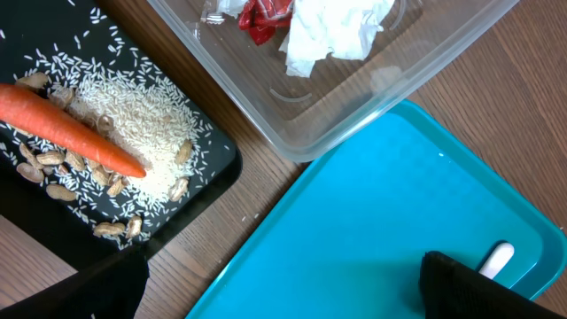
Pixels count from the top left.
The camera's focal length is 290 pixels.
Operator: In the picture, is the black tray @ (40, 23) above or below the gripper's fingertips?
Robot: The black tray @ (40, 23) appears above the gripper's fingertips in the picture.
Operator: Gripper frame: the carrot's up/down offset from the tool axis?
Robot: 0.7 centimeters up.
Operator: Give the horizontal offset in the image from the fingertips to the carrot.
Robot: Close to 20.2 centimeters left.
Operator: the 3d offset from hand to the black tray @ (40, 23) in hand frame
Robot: Go 20.3 centimeters left, 7.0 centimeters up and 19.1 centimeters forward.
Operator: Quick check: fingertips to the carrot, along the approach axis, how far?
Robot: I'd say 14.8 centimeters.
